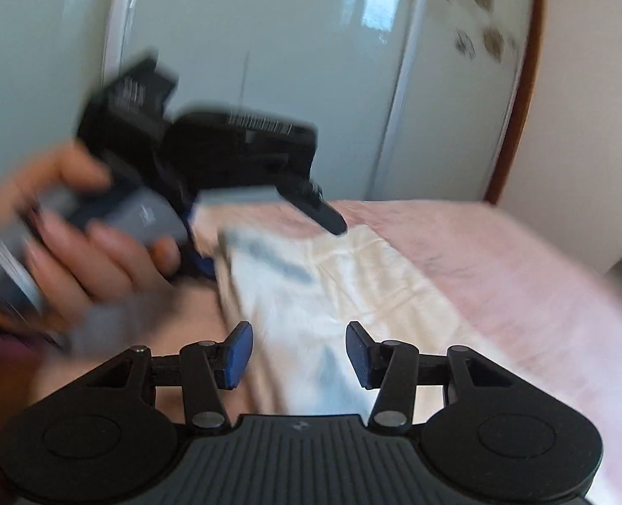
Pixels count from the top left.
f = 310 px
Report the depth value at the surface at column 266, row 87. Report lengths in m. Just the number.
0.674
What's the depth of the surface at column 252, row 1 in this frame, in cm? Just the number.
53.0
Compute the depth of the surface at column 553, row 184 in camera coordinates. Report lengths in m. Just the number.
1.153
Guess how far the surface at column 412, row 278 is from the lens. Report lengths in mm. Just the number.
297
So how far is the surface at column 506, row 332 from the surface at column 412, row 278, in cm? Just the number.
15.0
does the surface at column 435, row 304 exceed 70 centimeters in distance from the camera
No.
